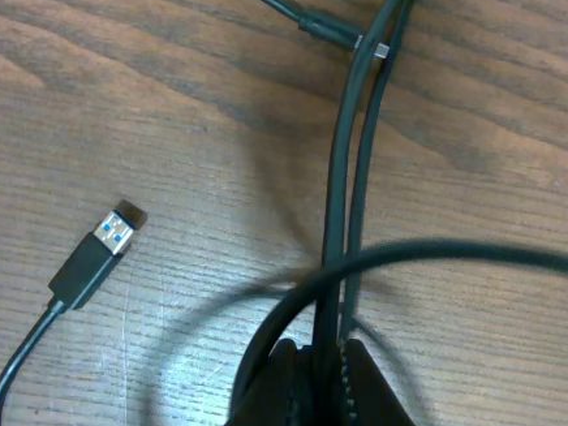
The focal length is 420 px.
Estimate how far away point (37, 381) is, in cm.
17.0
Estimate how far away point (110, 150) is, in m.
0.164
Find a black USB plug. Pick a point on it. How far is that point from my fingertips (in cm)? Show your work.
Where the fingertips would meet: pixel (317, 363), depth ≈ 9.5 cm
Black USB plug: pixel (93, 259), depth ≈ 16.3 cm
Forward = object depth - fingertip depth = 16.3 - 9.5 = 6.8 cm
Right of the fingertips ≈ -8.8 cm
Down from the fingertips ≈ -1.6 cm
Distance = sqrt(forward^2 + right^2 + down^2) = sqrt(6.8^2 + (-8.8)^2 + (-1.6)^2) = 11.2 cm
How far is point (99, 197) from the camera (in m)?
0.165
